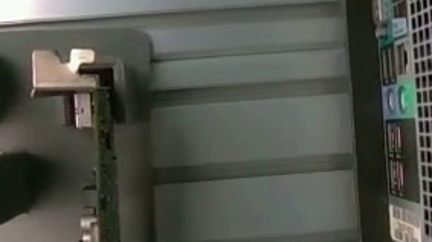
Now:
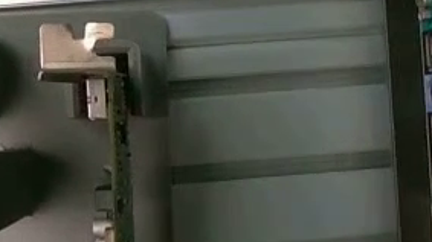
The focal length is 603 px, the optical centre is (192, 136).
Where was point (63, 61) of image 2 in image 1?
[52, 81]
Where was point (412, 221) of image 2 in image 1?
[370, 217]
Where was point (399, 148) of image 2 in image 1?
[358, 152]
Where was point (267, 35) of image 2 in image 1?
[241, 49]
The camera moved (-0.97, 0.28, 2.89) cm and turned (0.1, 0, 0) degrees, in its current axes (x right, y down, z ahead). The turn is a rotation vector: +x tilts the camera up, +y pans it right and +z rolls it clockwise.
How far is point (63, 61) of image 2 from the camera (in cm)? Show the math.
In image 1: (52, 81)
Lens distortion: small
Corrected for the turn = (52, 81) rotated by (-0.1, 0, 0) degrees = (52, 82)
Parallax in y = 82 - 61 = 21 px
Pixels from centre = 82 - 136 = -54 px
Depth = (focal length * move down - pixels from centre * move ahead) / parallax = (603 * 0.28 - (-54) * 2.89) / 21 = (168.84 - (-156.06)) / 21 = 324.9 / 21 = 15.5 cm
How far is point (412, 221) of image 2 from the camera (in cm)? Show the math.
In image 1: (370, 217)
Lens distortion: small
Corrected for the turn = (370, 217) rotated by (-0.1, 0, 0) degrees = (370, 218)
Parallax in x = 370 - 412 = -42 px
Pixels from centre = 370 - 192 = 178 px
Depth = (focal length * move right - pixels from centre * move ahead) / parallax = (603 * (-0.97) - 178 * 2.89) / (-42) = (-584.91 - 514.42) / (-42) = -1099.33 / (-42) = 26.2 cm
